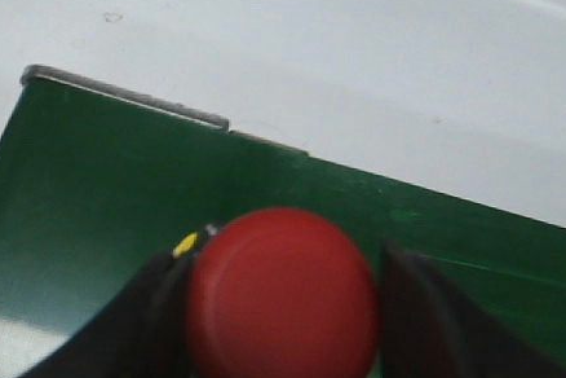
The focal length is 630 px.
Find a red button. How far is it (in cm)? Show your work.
Pixel: (283, 325)
Endpoints: (188, 317), (376, 317)
Size in the image = 376 − 188 = 188 px
True size ≈ 3.5 cm
Distance from the camera = focal length × true size ÷ size in the image = 630 × 3.5 ÷ 188 = 11.7 cm
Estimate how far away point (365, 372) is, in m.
0.114
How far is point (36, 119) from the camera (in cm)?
23.3
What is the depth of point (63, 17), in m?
0.326
